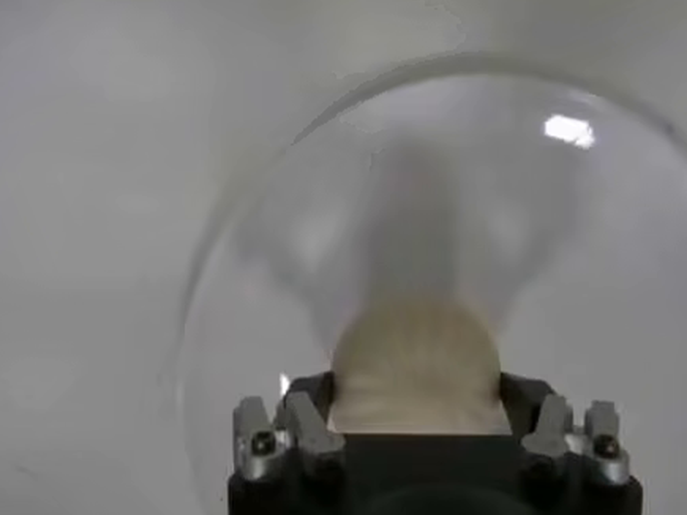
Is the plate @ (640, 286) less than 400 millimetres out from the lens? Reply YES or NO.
YES
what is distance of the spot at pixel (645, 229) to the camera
281 millimetres
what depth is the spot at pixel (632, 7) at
295 millimetres
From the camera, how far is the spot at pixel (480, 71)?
294 millimetres
